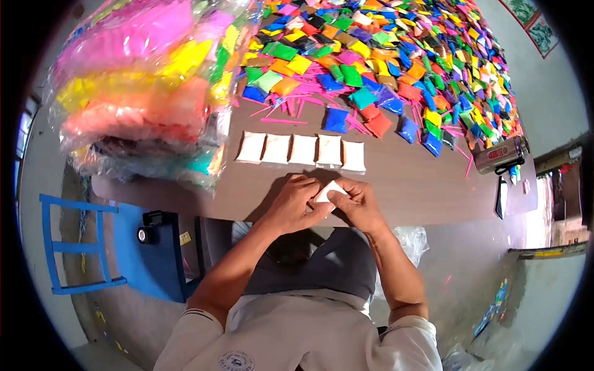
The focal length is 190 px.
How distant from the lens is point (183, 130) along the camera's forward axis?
7.44 inches

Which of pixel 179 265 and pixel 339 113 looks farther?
pixel 179 265

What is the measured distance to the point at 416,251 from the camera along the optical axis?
73.8 cm

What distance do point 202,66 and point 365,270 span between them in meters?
0.551

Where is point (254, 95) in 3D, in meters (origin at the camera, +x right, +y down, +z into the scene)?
(-0.125, -0.211, 0.416)

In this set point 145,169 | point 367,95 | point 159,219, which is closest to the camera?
point 145,169

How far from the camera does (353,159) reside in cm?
40.2

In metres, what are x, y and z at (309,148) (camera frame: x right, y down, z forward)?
(0.006, -0.072, 0.401)

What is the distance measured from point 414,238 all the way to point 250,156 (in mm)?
787

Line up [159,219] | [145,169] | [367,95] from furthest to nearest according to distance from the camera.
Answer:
1. [159,219]
2. [367,95]
3. [145,169]

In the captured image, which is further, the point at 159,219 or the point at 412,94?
the point at 159,219

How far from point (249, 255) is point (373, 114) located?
0.411m

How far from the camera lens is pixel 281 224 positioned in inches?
12.48

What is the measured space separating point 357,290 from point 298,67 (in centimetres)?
60.4

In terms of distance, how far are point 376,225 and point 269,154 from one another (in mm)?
254

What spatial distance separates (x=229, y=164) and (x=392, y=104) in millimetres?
437

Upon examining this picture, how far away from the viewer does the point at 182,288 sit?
0.492m

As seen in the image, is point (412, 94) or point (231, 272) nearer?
point (231, 272)

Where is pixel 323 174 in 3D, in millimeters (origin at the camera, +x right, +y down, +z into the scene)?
(36, -17, 398)

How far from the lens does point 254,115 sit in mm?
416

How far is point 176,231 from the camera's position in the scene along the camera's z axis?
56.0 centimetres

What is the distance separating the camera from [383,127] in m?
0.418

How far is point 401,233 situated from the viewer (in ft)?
2.516
